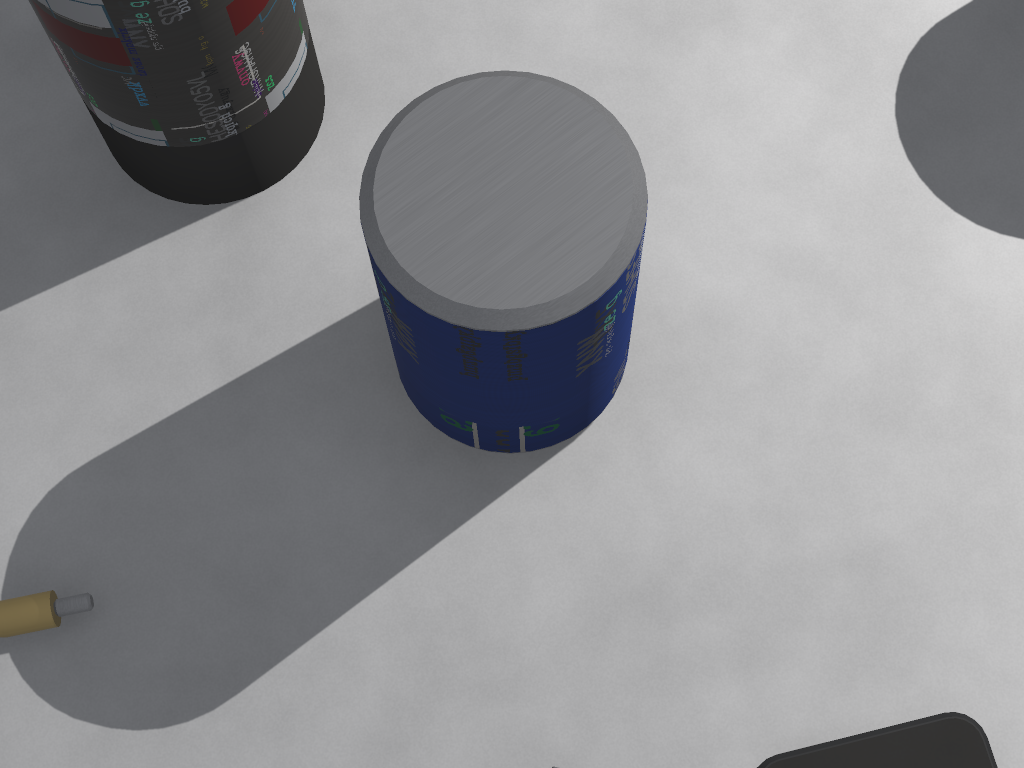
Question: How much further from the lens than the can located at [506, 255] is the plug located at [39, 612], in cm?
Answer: 7.2 centimetres

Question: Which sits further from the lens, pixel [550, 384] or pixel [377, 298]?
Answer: Pixel [377, 298]

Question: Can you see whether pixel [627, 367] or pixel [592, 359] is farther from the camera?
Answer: Pixel [627, 367]

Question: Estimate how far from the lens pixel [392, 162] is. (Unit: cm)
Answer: 40.3 centimetres

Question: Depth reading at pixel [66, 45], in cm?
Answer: 44.4 centimetres

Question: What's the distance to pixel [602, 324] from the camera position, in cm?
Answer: 41.4 centimetres

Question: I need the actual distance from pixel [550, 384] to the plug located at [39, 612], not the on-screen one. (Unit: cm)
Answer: 16.8 centimetres

